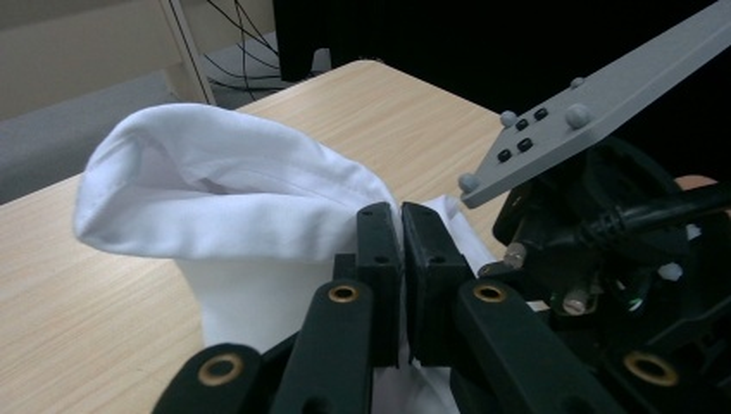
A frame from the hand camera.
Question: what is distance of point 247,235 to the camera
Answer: about 113 mm

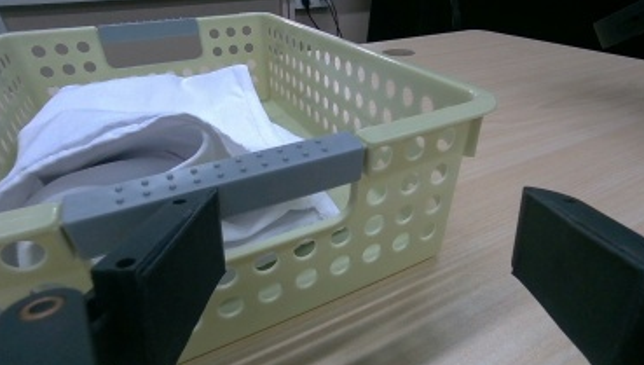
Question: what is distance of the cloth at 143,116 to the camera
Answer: about 135 mm

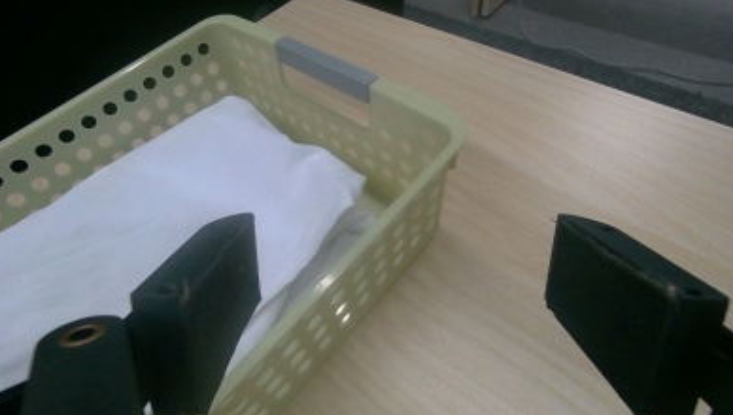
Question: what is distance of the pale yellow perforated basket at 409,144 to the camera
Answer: about 231 mm

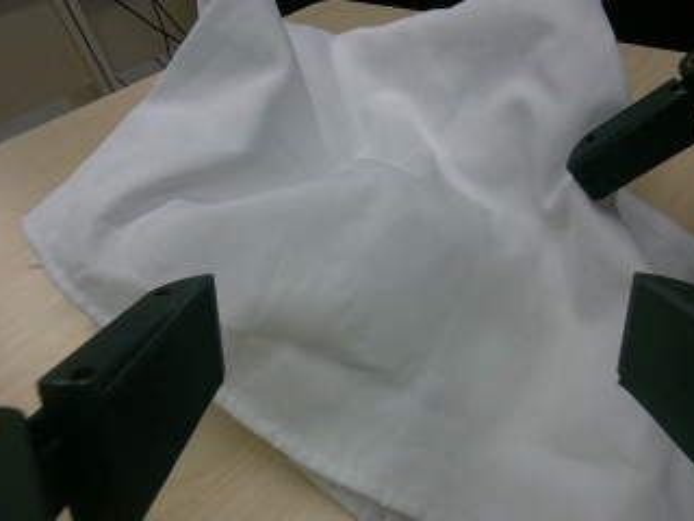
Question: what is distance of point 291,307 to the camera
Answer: about 159 mm

